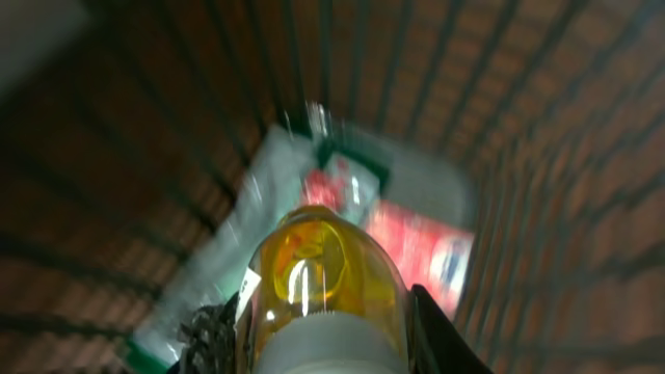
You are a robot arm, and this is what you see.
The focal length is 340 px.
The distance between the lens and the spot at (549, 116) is 24.8 cm.
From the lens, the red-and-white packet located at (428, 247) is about 22.2 cm away.
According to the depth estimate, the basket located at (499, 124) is 29.5 cm from the camera.
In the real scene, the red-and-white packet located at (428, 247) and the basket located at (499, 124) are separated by 14.6 cm, point to point.
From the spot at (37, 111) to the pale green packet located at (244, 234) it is 18.1 cm.
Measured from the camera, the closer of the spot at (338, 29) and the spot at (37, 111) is the spot at (37, 111).
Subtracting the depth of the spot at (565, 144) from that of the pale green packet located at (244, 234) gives 8.2 cm.
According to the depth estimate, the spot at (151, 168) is 23.4 cm from the camera.
